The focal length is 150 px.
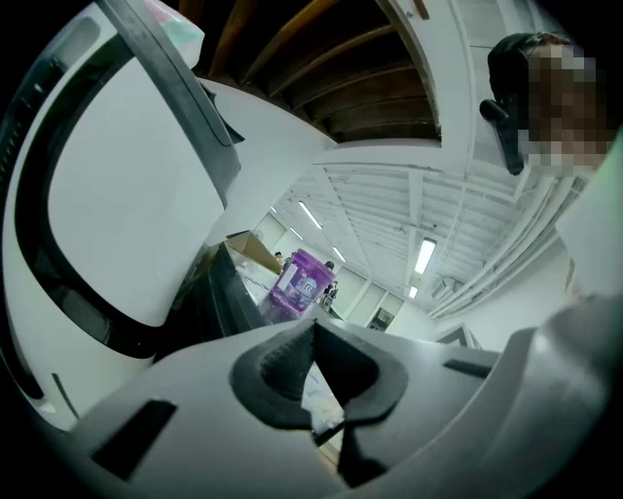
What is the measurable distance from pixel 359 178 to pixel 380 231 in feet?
4.498

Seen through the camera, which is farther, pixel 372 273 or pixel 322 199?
pixel 372 273

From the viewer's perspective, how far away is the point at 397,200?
200.8cm

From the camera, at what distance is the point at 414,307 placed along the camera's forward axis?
4073 millimetres

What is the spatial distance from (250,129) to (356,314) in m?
5.567

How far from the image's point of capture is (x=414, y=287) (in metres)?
3.381

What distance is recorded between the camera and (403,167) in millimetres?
1248

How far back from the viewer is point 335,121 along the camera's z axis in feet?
4.340

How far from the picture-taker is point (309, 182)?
10.510 ft

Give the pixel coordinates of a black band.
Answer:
(33, 209)

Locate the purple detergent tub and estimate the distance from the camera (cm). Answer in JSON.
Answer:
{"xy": [302, 284], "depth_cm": 41.9}

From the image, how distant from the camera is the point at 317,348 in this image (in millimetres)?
96

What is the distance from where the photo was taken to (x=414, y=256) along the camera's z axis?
8.253ft

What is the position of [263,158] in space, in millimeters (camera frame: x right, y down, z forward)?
(-474, -868, 1277)

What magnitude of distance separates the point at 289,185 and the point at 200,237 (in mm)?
1574

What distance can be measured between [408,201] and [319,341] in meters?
2.389

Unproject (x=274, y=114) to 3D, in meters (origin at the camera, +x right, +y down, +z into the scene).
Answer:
(-0.362, -1.272, 1.105)

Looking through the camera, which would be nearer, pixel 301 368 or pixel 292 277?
pixel 301 368

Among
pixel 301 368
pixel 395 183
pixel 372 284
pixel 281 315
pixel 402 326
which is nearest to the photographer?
pixel 301 368
